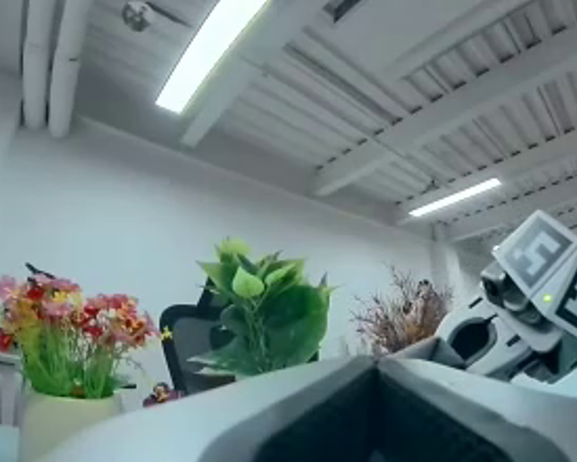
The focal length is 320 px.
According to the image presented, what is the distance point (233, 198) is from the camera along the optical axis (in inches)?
151.32

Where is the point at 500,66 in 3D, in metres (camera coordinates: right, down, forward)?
(2.069, -1.674, 2.441)

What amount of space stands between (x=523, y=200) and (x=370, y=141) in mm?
3323

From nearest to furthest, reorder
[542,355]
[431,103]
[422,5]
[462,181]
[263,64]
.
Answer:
[542,355], [422,5], [263,64], [431,103], [462,181]

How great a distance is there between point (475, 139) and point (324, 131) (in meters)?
2.092

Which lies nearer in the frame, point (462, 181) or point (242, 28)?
point (242, 28)

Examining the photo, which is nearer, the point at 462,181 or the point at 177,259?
the point at 177,259

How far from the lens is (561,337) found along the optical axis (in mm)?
187

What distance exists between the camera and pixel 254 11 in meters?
1.610

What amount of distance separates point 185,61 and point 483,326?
2296mm

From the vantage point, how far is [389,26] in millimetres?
1906

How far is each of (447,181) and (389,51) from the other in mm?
3332

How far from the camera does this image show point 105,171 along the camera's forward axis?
10.122 feet

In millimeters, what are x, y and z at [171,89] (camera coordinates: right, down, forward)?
(-906, -1021, 2238)

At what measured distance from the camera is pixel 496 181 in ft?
11.481

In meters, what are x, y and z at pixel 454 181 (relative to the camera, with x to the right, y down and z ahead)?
(2.716, -0.803, 4.685)

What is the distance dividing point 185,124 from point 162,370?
2546 mm

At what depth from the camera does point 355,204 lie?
5.041 metres

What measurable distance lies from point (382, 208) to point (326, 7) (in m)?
3.822

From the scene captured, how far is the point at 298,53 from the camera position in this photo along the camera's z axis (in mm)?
2675

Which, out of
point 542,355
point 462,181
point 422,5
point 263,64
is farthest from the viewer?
point 462,181

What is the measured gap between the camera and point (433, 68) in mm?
2660

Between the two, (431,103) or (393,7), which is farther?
(431,103)
